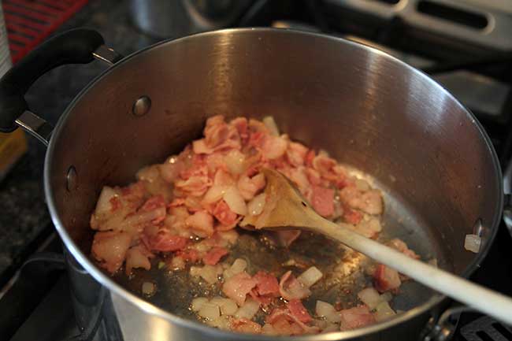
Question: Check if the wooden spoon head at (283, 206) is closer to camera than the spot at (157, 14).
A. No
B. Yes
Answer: B

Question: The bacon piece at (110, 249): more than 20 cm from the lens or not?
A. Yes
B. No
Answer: A

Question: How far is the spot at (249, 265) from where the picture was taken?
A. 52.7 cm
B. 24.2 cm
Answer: A

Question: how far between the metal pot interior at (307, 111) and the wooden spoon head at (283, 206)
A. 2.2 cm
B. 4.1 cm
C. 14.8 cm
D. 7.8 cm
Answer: D

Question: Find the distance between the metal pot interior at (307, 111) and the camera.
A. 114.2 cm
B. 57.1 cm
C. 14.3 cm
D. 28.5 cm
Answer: B

